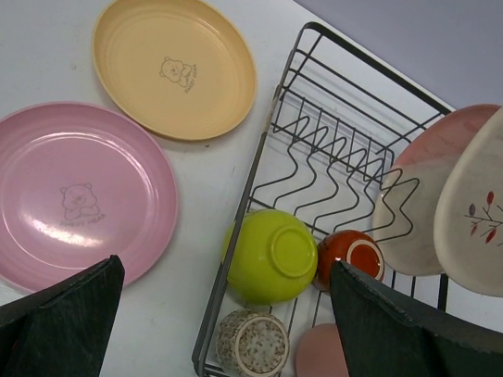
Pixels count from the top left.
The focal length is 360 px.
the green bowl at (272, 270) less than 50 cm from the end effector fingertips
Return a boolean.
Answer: true
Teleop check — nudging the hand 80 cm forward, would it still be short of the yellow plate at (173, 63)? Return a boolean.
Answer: false
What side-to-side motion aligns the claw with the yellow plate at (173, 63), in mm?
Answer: left: 82 mm
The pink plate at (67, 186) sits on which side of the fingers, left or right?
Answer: left
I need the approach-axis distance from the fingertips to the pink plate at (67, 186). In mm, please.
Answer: 182 mm
